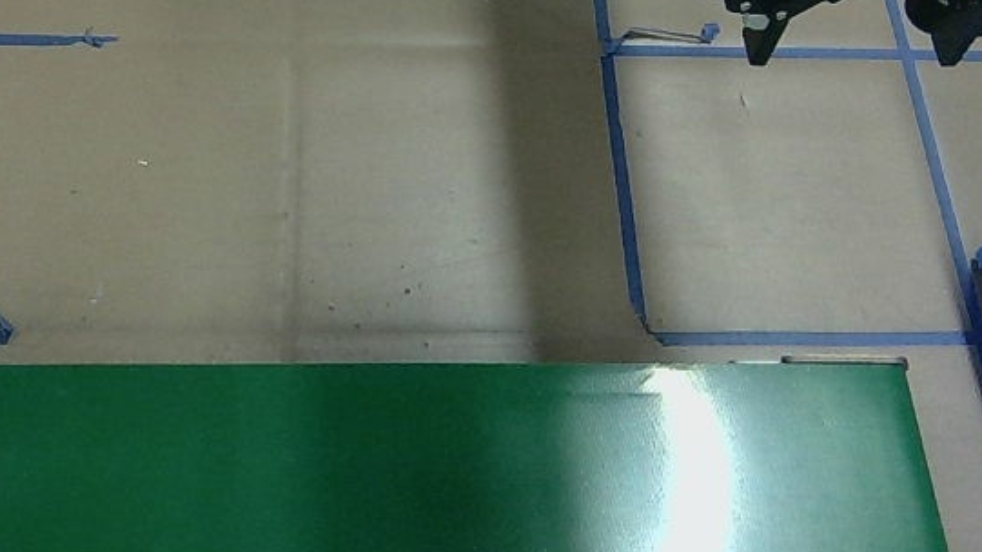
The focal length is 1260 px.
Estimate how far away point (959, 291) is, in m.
0.90
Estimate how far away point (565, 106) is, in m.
0.96
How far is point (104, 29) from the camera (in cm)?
97.6
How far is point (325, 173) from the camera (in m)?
0.92
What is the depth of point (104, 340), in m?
0.85
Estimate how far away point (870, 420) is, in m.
0.77
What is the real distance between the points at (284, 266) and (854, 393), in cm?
37.9
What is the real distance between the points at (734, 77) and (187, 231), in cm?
43.4
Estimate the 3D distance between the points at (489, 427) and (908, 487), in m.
0.25
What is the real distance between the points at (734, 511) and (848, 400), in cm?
10.5
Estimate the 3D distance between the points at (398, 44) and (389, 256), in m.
0.18
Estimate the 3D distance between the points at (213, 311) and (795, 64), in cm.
48.8
